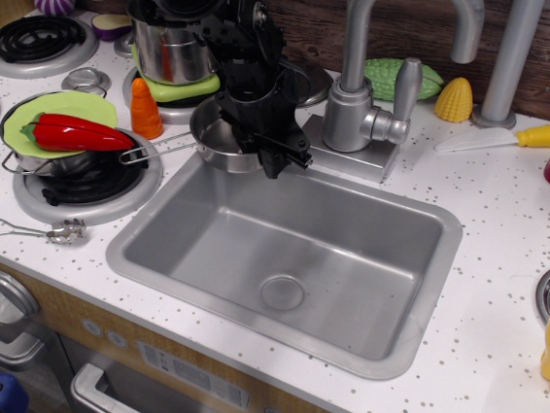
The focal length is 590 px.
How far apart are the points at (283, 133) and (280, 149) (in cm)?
1.7
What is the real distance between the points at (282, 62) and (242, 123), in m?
0.071
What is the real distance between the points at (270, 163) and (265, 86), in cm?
8.5
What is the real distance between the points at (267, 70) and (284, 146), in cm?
7.7
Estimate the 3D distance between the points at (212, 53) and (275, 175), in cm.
14.0
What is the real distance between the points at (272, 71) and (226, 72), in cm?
3.4
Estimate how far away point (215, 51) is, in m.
0.426
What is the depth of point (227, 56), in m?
0.425
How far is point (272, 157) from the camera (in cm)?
50.1
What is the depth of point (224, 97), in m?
0.511
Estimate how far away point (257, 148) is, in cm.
54.4
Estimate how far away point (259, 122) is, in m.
0.475
